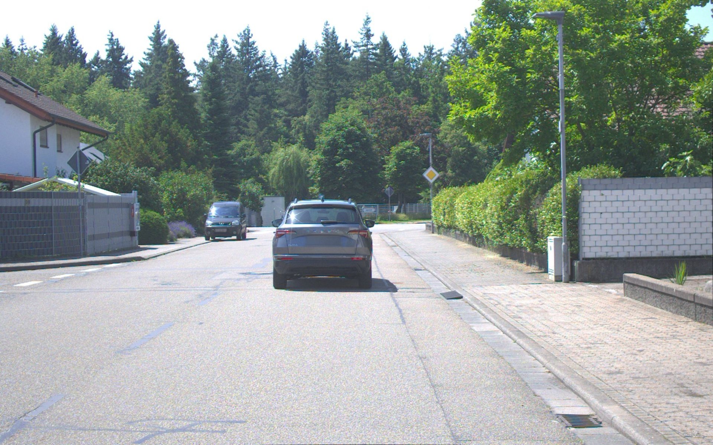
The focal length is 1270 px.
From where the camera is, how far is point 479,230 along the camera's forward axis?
42733 millimetres

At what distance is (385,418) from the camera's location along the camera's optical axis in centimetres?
898

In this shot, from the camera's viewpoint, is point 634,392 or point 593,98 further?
point 593,98

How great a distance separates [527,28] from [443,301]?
367 inches

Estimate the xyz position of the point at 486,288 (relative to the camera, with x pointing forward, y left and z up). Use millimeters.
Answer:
(22055, -2291, -1217)

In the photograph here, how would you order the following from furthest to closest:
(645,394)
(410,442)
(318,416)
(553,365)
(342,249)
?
(342,249) → (553,365) → (645,394) → (318,416) → (410,442)

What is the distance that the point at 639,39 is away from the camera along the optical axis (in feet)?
85.5

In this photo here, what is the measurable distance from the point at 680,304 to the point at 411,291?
6.78 m

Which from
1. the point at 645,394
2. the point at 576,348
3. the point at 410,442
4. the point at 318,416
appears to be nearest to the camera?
the point at 410,442

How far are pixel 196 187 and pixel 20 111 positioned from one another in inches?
613

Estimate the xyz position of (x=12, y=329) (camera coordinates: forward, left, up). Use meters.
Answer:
(15.27, 4.11, -1.34)

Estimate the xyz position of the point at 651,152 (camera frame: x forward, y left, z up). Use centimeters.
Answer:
(2524, -590, 129)

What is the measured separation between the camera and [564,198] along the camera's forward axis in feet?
77.6

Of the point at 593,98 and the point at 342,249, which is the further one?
the point at 593,98

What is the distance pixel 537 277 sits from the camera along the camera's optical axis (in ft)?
79.3

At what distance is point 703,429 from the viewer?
8.31 meters

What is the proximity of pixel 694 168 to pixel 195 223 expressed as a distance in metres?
42.3

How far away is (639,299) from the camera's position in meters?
18.4

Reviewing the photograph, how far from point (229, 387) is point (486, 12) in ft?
58.2

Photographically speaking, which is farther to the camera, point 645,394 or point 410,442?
point 645,394

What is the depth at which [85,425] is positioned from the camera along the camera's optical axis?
871 centimetres

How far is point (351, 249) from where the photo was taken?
71.5ft

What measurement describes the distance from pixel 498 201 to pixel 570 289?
14.7 meters
